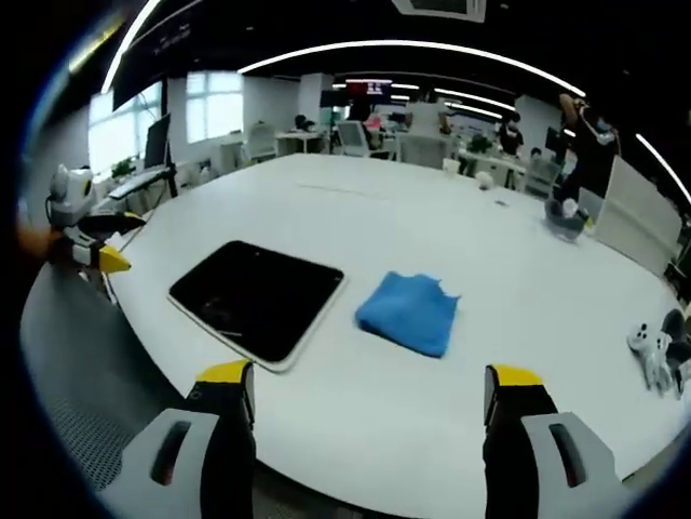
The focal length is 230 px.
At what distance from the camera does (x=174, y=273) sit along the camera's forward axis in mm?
285

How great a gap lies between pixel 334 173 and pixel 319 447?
0.821 metres

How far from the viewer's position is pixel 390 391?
0.175 metres

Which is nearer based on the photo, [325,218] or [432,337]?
[432,337]

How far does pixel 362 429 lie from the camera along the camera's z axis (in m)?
0.146

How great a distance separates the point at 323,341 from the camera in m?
0.218

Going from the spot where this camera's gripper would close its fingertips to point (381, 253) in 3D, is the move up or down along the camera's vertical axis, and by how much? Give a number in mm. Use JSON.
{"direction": "up", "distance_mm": 72}

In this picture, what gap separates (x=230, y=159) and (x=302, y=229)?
4.902 meters

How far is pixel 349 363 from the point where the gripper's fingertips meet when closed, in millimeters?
82

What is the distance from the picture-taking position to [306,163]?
96.4 cm

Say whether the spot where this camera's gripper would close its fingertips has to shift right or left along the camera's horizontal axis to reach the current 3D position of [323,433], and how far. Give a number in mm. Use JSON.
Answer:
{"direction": "left", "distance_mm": 39}

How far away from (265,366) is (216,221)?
402 mm

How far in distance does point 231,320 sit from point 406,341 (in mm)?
190

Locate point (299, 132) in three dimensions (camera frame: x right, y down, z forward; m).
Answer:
(-1.155, -2.567, 3.796)

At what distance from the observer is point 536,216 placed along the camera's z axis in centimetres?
63.5

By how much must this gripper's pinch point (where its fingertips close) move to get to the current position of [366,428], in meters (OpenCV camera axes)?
(-0.005, 0.075, 0.019)

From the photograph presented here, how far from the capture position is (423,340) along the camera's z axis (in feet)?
0.697

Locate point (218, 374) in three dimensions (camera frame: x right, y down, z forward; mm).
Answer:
(-67, 52, 84)

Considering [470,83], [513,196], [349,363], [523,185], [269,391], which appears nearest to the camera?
[269,391]

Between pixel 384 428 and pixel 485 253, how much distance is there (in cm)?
35.1

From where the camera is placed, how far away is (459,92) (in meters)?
3.329

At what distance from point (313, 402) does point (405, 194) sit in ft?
1.925

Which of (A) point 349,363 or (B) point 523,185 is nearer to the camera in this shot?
(A) point 349,363

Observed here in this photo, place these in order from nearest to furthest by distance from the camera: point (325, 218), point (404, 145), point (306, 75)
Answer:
1. point (325, 218)
2. point (404, 145)
3. point (306, 75)

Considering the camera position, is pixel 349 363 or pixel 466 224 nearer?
pixel 349 363

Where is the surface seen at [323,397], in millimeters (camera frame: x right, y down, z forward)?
(-30, 113, 169)

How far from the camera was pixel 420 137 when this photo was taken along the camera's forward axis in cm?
153.4
